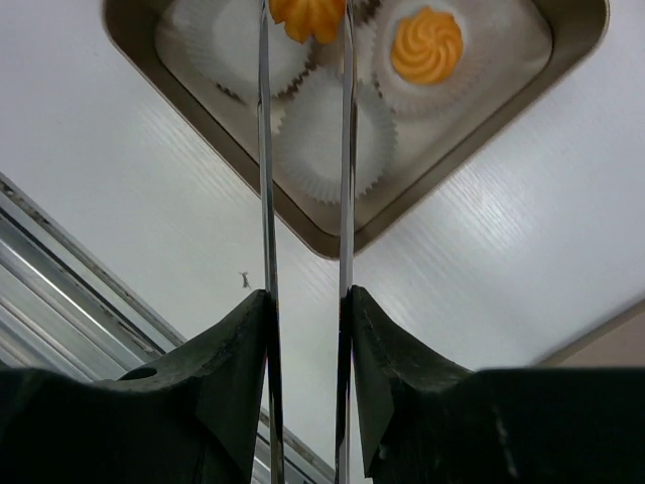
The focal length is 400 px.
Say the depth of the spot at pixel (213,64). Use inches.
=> ~9.3 inches
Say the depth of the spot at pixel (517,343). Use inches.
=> ~11.3 inches
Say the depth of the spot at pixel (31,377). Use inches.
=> ~1.3 inches
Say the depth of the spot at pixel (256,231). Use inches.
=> ~10.9 inches
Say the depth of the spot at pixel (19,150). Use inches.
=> ~10.7 inches
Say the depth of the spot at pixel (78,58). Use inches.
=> ~10.0 inches
